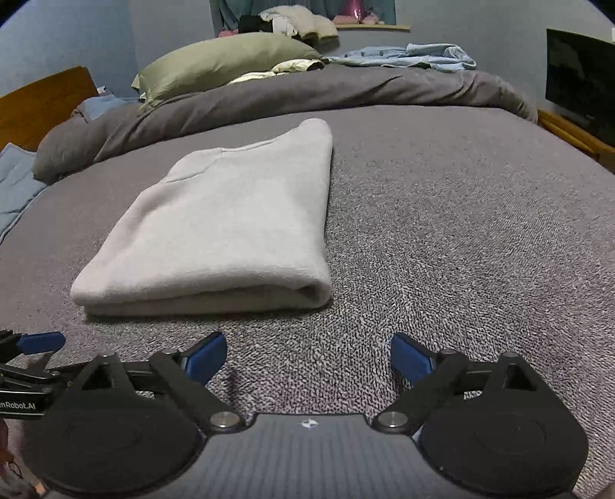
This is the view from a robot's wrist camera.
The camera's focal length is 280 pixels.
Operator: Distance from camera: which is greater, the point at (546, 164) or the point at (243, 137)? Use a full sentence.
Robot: Looking at the point at (546, 164) and the point at (243, 137), the one further back is the point at (243, 137).
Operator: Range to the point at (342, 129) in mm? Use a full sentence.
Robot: Measured from the camera, the point at (342, 129) is 480 millimetres away.
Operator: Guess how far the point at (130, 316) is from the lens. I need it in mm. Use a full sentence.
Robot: In this image, the depth of the point at (130, 316) is roughly 215 millimetres.
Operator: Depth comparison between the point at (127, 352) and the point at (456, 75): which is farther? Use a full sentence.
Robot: Of the point at (127, 352) and the point at (456, 75), the more distant from the viewpoint is the point at (456, 75).
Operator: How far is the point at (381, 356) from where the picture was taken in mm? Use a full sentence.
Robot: Relative to the camera, the point at (381, 356) sits at a depth of 169 millimetres.
